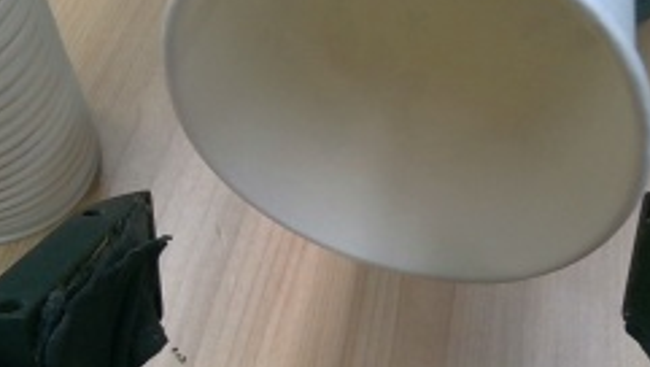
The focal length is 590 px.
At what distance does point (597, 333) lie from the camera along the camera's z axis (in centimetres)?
21.5

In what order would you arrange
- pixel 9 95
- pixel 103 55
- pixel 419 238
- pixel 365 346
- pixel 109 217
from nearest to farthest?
pixel 109 217, pixel 419 238, pixel 9 95, pixel 365 346, pixel 103 55

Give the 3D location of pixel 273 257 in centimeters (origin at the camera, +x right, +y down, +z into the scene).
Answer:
(-1.9, 2.8, 21.6)

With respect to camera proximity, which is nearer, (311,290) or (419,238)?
(419,238)

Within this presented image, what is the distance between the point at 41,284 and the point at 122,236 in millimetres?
18

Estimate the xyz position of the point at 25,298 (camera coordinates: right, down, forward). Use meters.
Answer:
(-0.035, 0.013, 0.068)

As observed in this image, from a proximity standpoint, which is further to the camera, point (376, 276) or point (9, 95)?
point (376, 276)

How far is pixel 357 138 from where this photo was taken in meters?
0.13

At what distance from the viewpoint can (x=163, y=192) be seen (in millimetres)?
224

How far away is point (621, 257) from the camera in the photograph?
0.23 m

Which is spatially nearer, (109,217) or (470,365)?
(109,217)

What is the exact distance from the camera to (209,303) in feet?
0.67

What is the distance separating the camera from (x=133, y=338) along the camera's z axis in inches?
3.42

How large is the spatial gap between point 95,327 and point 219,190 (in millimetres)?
152

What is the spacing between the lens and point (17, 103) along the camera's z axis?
0.543 feet

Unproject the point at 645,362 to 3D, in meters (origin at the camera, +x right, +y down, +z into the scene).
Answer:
(0.119, 0.067, 0.211)

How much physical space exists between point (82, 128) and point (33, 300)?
15.0cm

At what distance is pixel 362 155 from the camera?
13.0cm

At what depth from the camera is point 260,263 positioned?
0.702 ft

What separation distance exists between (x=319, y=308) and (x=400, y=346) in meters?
0.03

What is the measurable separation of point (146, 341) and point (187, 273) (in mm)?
119

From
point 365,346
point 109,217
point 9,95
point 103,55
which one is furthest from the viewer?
point 103,55
